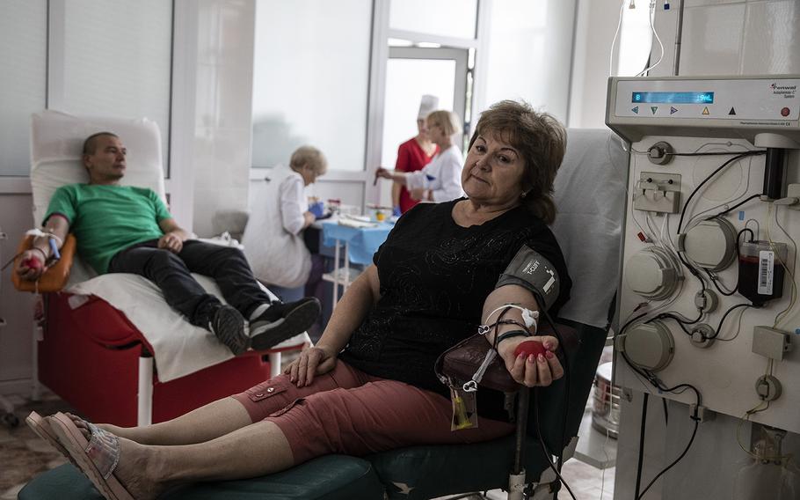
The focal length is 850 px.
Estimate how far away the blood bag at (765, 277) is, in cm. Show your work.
Opposite edges: (761, 241), (761, 305)
Physical size ≈ 13.2 cm
Apparent size = 305 − 241 = 64 px
Distance = focal length × physical size / apparent size = 850 × 13.2 / 64 = 175.3 cm
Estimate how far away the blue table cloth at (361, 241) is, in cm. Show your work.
Opposite edges: (322, 226), (391, 229)
Physical size ≈ 34.1 cm
Apparent size = √((391 − 322)² + (229 − 226)²) = 69 px
Distance = focal length × physical size / apparent size = 850 × 34.1 / 69 = 420.1 cm
